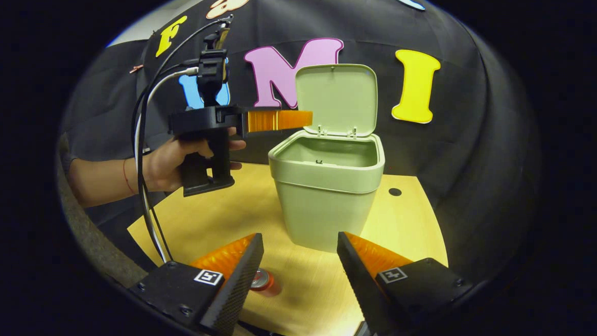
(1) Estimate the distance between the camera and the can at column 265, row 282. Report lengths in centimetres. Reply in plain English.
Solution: The distance from the camera to the can at column 265, row 282 comes out to 20.4 centimeters.
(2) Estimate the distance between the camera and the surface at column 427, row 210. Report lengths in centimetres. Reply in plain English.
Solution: The distance from the camera to the surface at column 427, row 210 comes out to 43.2 centimeters.
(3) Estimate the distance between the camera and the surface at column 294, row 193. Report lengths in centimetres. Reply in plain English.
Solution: The distance from the camera to the surface at column 294, row 193 comes out to 28.4 centimeters.
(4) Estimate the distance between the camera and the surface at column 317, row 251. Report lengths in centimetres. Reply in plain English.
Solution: The distance from the camera to the surface at column 317, row 251 comes out to 36.0 centimeters.
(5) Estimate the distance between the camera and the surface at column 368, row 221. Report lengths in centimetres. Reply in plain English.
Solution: The distance from the camera to the surface at column 368, row 221 comes out to 44.6 centimeters.
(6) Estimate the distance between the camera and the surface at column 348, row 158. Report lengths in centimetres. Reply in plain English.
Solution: The distance from the camera to the surface at column 348, row 158 comes out to 43.6 centimeters.
